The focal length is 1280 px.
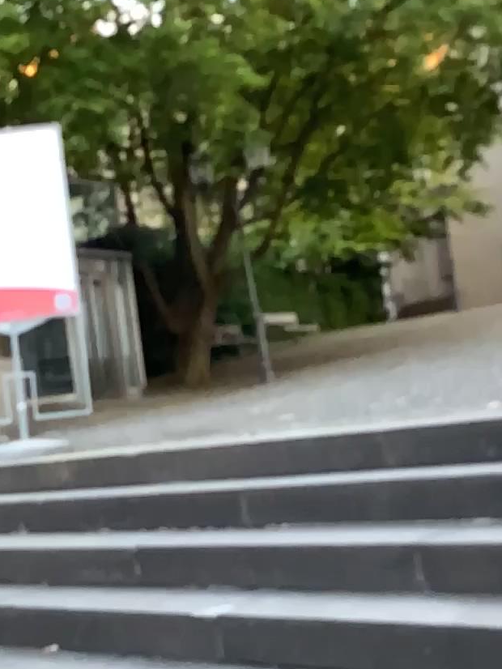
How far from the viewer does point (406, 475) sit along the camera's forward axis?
168 inches

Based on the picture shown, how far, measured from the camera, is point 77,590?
15.3 ft

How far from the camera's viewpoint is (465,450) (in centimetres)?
416

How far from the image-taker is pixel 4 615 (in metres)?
4.72

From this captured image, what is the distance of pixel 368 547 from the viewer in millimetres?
3982
